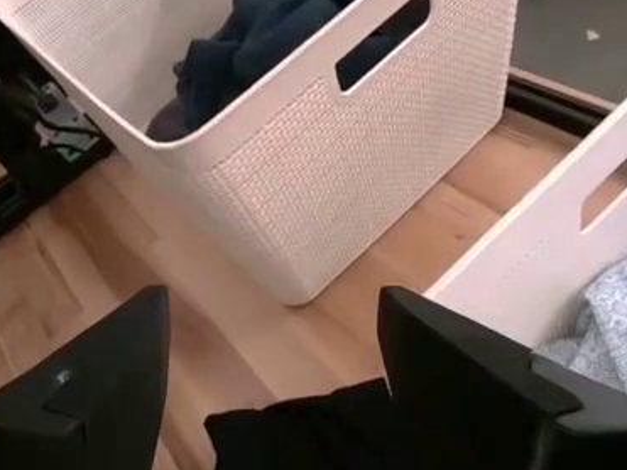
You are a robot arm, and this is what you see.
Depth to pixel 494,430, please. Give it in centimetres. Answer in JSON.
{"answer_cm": 7.5}
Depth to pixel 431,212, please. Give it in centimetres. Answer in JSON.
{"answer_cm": 46.9}
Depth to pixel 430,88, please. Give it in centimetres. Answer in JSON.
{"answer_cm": 38.4}
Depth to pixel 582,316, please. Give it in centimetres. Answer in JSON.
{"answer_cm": 27.3}
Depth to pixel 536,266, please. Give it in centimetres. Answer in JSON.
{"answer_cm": 22.5}
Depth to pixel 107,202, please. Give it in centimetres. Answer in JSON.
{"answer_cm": 59.3}
